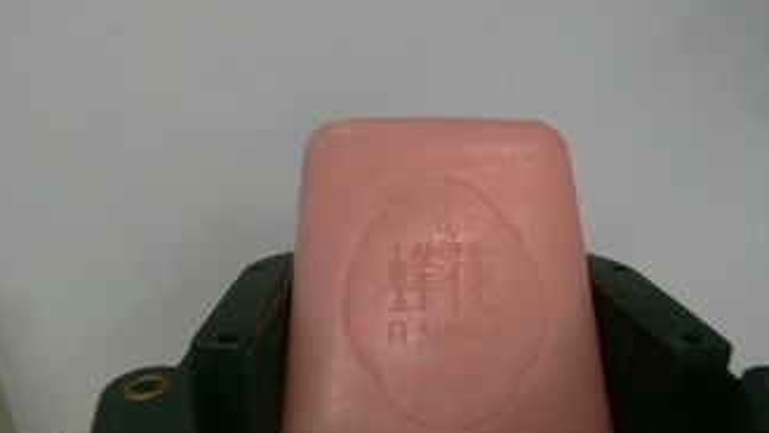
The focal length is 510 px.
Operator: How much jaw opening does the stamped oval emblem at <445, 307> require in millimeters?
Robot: About 33mm
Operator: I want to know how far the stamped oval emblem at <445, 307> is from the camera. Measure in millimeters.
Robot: About 78mm
